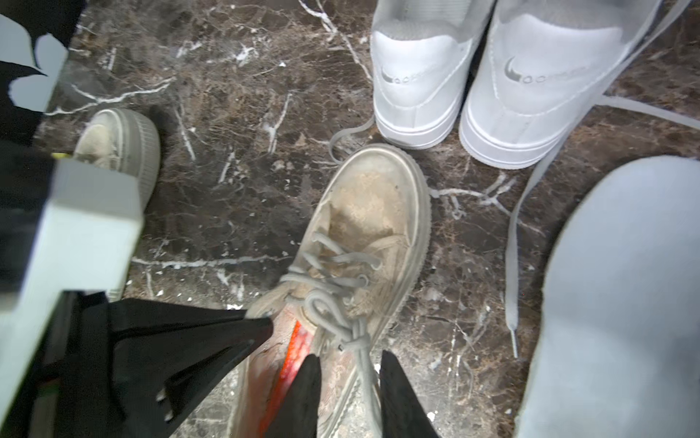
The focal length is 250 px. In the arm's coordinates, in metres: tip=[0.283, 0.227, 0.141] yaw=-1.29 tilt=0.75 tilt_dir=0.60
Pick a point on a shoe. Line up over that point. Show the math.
Shoe: pixel (334, 303)
Spot straight below the gripper: (369, 342)
Offset right in the picture ≈ -0.021 m
Offset up in the picture ≈ 0.020 m
Picture right, in the arm's axes = (cos(yaw), sin(yaw)) = (cos(-1.29), sin(-1.29)) = (0.277, -0.961)
Picture up, in the arm's axes = (-sin(yaw), cos(yaw)) = (0.961, 0.277)
Move = offset right × picture right + offset up × picture up = -0.021 × (0.277, -0.961) + 0.020 × (0.961, 0.277) = (0.013, 0.026) m
Target = tip + move = (0.283, 0.227) + (0.013, 0.026) = (0.296, 0.253) m
Distance to move = √(0.013² + 0.026²) = 0.029 m
Lined up before moving (within 0.02 m)? 0.029 ≥ 0.02, so no
